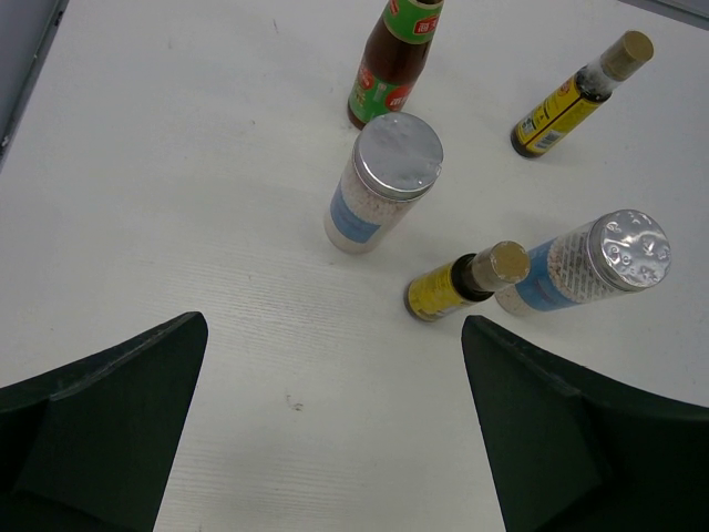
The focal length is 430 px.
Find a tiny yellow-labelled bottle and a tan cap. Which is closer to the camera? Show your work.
Tiny yellow-labelled bottle: at (466, 282), depth ≈ 29.8 cm
Tan cap: at (632, 50), depth ≈ 33.0 cm
Compare the depths: 29.8 < 33.0
Closer to the camera: tiny yellow-labelled bottle
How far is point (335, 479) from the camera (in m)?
0.36
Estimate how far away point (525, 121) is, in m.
0.44
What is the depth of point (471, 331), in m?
0.14
